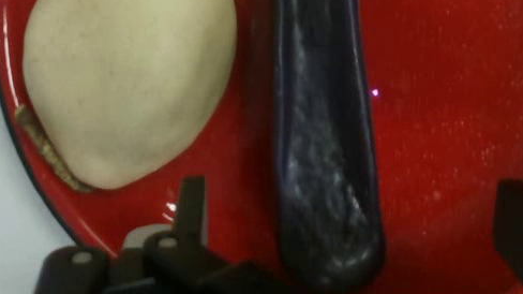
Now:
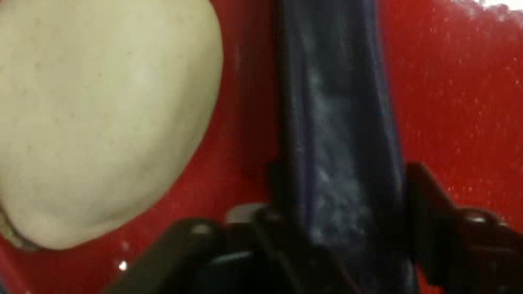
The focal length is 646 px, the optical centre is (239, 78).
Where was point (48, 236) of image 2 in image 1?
[100, 178]
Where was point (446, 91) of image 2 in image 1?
[436, 39]
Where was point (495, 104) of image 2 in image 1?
[481, 47]
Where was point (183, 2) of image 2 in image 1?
out of view
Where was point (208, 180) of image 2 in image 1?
[232, 129]
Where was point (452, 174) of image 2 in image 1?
[445, 111]
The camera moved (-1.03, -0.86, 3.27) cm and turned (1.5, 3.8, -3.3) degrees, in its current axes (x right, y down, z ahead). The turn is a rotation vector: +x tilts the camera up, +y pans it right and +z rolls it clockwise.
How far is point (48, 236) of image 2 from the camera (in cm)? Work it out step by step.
Match in image 1: (100, 178)
Lens distortion: small
Without the rotation = (100, 178) rotated by (-1.5, -3.8, 3.3) degrees = (48, 188)
Parallax in y = 188 − 236 = -48 px
Pixels from centre = 188 − 78 = 110 px
Depth = (focal length × move down − pixels from centre × move ahead) / parallax = (646 × (-0.86) − 110 × 3.27) / (-48) = (-555.56 − 359.7) / (-48) = -915.26 / (-48) = 19.1 cm
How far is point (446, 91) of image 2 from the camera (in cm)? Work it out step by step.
Match in image 1: (436, 39)
Lens distortion: small
Without the rotation = (436, 39) rotated by (-1.5, -3.8, 3.3) degrees = (391, 66)
Parallax in x = 391 − 446 = -55 px
Pixels from centre = 391 − 239 = 152 px
Depth = (focal length × move right − pixels from centre × move ahead) / parallax = (646 × (-1.03) − 152 × 3.27) / (-55) = (-665.38 − 497.04) / (-55) = -1162.42 / (-55) = 21.1 cm
